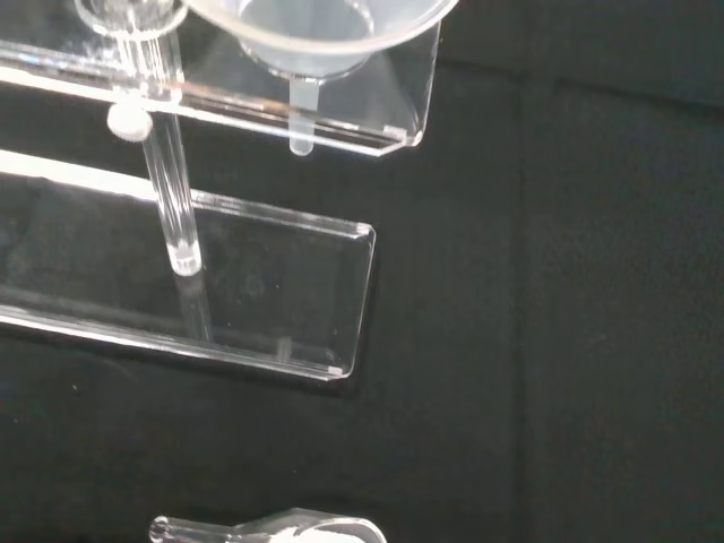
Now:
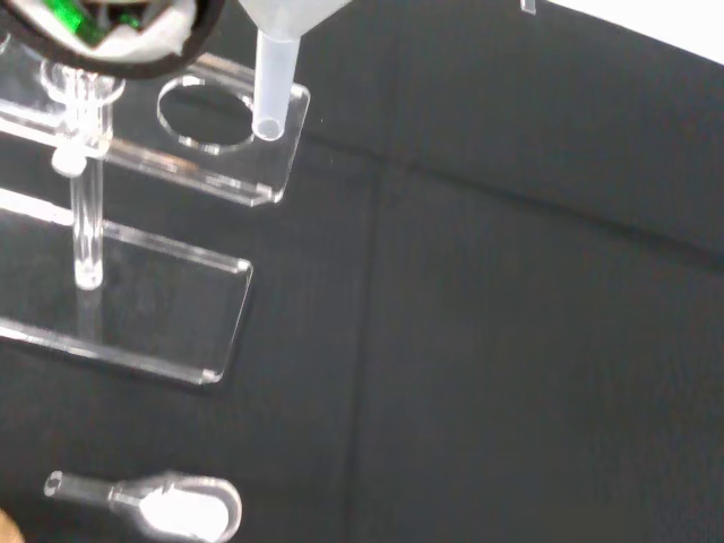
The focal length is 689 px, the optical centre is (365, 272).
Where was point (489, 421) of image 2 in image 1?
[696, 407]
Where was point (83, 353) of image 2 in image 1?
[189, 353]
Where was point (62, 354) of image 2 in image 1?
[166, 356]
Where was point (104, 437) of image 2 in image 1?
[220, 456]
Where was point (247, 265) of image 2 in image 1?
[368, 229]
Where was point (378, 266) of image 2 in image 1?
[530, 216]
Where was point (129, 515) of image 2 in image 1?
out of view
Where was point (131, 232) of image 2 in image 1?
[228, 201]
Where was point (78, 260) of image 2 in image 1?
[170, 242]
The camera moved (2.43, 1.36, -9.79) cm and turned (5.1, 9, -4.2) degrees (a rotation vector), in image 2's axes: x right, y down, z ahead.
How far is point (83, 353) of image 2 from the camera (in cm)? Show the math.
In image 1: (189, 353)
Lens distortion: small
Without the rotation = (189, 353) rotated by (-5.1, -9, 4.2) degrees = (56, 404)
Disparity in y = 404 - 353 = 51 px
Pixels from centre = 404 - 272 = 132 px
Depth = (focal length * move down - pixels from centre * move ahead) / disparity = (689 * 1.36 - 132 * (-9.79)) / 51 = (937.04 - (-1292.28)) / 51 = 2229.32 / 51 = 43.7 cm
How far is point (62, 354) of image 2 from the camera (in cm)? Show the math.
In image 1: (166, 356)
Lens distortion: small
Without the rotation = (166, 356) rotated by (-5.1, -9, 4.2) degrees = (30, 406)
Disparity in y = 406 - 354 = 52 px
Pixels from centre = 406 - 272 = 134 px
Depth = (focal length * move down - pixels from centre * move ahead) / disparity = (689 * 1.36 - 134 * (-9.79)) / 52 = (937.04 - (-1311.86)) / 52 = 2248.9 / 52 = 43.2 cm
